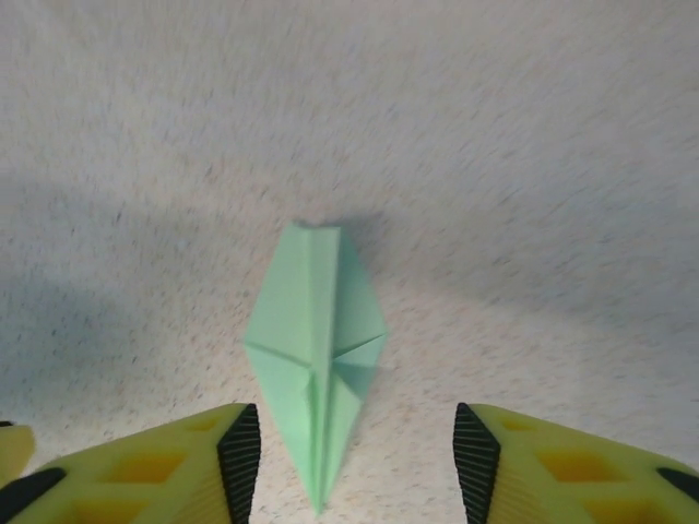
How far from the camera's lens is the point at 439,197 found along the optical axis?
350 mm

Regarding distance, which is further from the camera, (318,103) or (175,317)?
(318,103)

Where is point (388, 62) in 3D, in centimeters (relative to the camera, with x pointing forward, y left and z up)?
(39.6, -3.5, 19.0)

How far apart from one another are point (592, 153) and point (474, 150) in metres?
0.097

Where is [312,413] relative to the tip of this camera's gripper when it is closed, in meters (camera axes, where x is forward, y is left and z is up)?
(0.210, 0.029, -0.070)

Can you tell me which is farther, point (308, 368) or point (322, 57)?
point (322, 57)

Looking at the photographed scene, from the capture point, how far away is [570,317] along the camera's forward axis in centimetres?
31.3

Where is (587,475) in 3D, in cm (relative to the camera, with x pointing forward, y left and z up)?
(6.8, -3.8, -3.4)

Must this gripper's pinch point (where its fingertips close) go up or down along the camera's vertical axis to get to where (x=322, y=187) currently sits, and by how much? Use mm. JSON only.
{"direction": "up", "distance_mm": 101}

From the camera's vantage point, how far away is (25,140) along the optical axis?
397mm

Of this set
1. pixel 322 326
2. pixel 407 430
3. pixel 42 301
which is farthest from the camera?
pixel 42 301

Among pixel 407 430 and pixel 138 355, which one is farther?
pixel 138 355

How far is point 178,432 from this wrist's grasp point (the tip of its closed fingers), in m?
0.037

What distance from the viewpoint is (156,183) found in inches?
14.66

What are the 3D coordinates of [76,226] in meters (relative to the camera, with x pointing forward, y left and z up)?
(0.364, 0.236, 0.034)

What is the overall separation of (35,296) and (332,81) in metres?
0.314

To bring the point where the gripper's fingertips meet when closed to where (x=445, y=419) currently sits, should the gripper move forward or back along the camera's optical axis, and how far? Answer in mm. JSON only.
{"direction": "forward", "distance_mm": 204}

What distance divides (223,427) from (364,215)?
283mm

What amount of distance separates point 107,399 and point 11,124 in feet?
0.944

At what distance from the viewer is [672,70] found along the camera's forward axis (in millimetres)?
374

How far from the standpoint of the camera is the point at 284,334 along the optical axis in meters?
0.323

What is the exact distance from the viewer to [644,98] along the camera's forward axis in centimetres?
36.6

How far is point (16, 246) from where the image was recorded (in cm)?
36.2

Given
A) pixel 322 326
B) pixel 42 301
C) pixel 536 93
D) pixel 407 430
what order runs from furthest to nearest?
pixel 536 93 → pixel 42 301 → pixel 322 326 → pixel 407 430

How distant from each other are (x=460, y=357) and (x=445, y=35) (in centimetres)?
30.0

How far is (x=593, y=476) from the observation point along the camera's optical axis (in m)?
0.067
